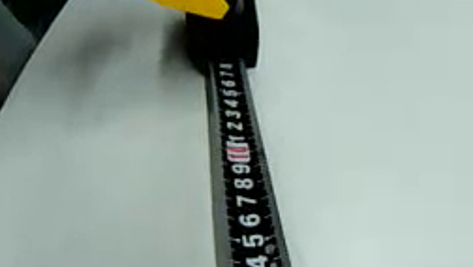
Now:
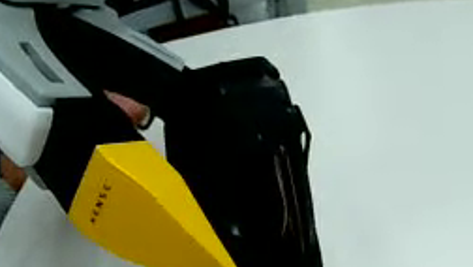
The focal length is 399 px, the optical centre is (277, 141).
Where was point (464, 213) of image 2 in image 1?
[356, 28]
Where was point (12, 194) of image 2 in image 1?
[30, 50]
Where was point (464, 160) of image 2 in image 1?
[363, 5]
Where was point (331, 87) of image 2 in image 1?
out of view
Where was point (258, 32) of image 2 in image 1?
out of view
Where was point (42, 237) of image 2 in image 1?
[68, 56]
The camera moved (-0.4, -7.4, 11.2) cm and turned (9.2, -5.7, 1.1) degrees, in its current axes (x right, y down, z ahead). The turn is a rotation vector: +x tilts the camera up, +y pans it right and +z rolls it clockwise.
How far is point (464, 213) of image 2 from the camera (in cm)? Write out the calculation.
In image 1: (356, 28)
Lens distortion: too large to triangulate
Depth by eye ≈ 17.6 cm
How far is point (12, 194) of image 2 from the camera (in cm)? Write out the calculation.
In image 1: (30, 50)
Lens distortion: too large to triangulate
Depth by eye ≈ 25.9 cm
